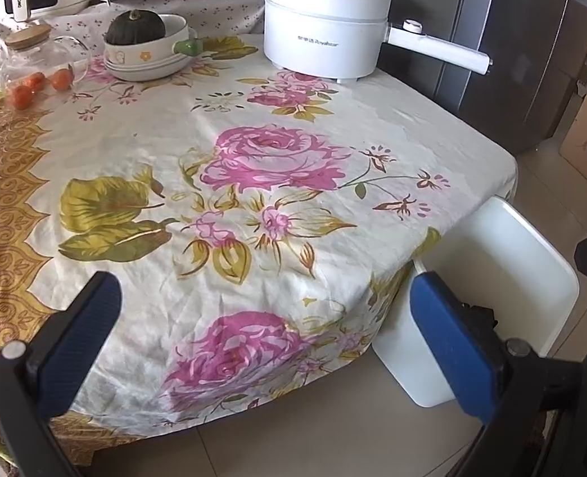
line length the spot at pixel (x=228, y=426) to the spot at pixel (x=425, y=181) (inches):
17.7
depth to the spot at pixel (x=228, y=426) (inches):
18.8
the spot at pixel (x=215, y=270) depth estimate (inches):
11.6
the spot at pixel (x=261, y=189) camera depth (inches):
14.2
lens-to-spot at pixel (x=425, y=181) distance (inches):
15.5
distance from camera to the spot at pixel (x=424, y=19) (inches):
23.3
